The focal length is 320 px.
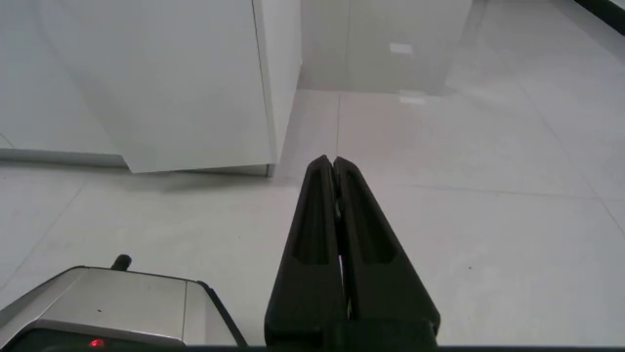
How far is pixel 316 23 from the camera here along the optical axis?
1172 millimetres

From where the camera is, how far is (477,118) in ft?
3.91

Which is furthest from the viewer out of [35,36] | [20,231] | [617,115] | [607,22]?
[607,22]

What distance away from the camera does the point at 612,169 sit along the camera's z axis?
102.2cm

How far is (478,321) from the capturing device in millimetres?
717

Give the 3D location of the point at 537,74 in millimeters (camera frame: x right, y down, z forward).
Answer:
(1002, -453, 1389)

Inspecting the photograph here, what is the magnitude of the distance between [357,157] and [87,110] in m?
0.78

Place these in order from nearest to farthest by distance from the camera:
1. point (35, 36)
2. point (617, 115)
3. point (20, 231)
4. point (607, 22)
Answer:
1. point (35, 36)
2. point (20, 231)
3. point (617, 115)
4. point (607, 22)

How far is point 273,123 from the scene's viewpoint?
2.607 feet

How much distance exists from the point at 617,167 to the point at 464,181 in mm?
527

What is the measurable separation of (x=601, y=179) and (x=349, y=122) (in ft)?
2.71

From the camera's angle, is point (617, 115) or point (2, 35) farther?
point (617, 115)

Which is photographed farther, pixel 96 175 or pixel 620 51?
pixel 620 51

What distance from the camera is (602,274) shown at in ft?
2.60

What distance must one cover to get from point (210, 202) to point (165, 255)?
0.613ft

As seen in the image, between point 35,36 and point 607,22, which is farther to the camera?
point 607,22

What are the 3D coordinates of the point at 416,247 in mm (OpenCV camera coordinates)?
(278, 188, 839)

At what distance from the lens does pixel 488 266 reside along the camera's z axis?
805 millimetres

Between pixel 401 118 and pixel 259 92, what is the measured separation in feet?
2.14

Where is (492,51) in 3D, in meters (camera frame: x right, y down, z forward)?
(0.880, -0.610, 1.524)

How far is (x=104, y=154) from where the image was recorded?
1.03 m

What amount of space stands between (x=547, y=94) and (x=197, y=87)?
1.36 meters

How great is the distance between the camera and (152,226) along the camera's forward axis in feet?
2.89
